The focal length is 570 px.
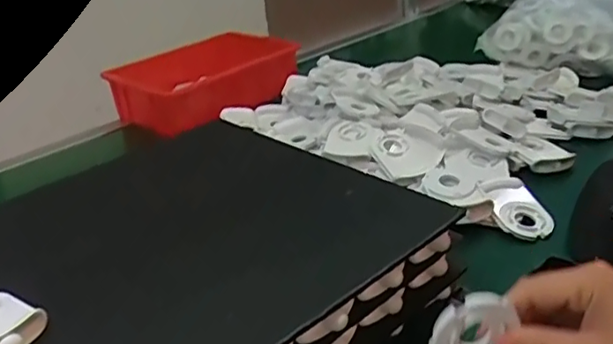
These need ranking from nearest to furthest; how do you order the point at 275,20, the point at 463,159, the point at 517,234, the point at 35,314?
the point at 35,314 → the point at 517,234 → the point at 463,159 → the point at 275,20

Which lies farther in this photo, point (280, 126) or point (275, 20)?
point (275, 20)

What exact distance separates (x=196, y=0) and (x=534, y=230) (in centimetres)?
140.2

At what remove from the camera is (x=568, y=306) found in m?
0.342

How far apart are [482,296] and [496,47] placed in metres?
1.018

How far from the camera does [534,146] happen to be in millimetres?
805

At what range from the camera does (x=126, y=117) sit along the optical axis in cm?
105.6

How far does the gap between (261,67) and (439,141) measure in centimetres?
40.7

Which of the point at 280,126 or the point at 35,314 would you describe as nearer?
the point at 35,314

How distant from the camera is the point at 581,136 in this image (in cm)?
82.3

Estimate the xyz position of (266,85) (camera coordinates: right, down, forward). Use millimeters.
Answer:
(-73, -160, 1057)

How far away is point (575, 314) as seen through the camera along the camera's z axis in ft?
1.127

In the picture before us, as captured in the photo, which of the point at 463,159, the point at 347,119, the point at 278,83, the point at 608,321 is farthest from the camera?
the point at 278,83

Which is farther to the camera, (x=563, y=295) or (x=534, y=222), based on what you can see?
(x=534, y=222)

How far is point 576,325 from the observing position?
348 mm

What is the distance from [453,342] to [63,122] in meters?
1.512

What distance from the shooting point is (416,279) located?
1.558 ft

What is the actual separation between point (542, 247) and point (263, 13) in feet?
4.410

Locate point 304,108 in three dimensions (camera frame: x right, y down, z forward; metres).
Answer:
(-0.003, -0.105, 0.944)

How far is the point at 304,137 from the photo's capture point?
0.810 m

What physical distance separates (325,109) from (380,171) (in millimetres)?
242

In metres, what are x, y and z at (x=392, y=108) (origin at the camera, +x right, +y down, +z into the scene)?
(0.128, -0.095, 0.852)

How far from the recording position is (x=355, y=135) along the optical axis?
2.475 ft
